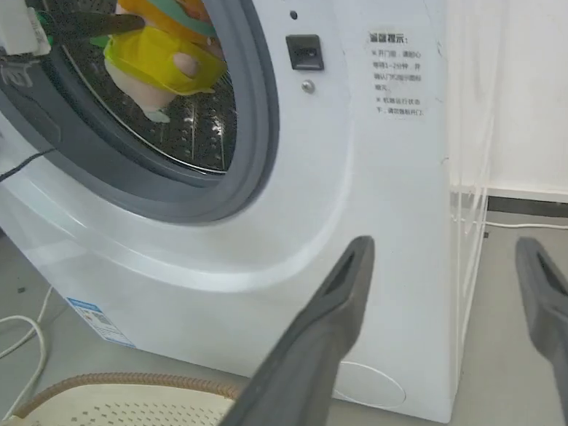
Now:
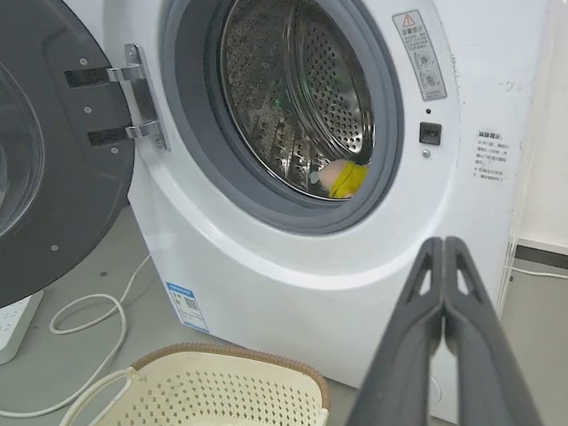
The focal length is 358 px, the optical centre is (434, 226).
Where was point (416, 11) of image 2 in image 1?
out of view
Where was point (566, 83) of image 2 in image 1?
out of view
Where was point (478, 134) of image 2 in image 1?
[369, 39]
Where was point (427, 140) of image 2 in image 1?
[305, 64]
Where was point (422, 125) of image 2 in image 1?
[291, 41]
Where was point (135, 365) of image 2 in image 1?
[19, 413]
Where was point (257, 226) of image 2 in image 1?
[135, 220]
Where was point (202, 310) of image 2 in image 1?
[116, 325]
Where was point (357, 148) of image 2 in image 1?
hidden
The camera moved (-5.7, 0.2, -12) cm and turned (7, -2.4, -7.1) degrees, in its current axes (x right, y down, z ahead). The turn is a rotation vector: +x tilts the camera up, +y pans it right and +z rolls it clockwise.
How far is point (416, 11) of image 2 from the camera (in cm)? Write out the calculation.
Same point in image 1: out of view, so can't triangulate
Depth by eye ≈ 31.9 cm
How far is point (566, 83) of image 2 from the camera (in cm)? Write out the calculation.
Same point in image 1: out of view, so can't triangulate
Depth by eye ≈ 76.8 cm
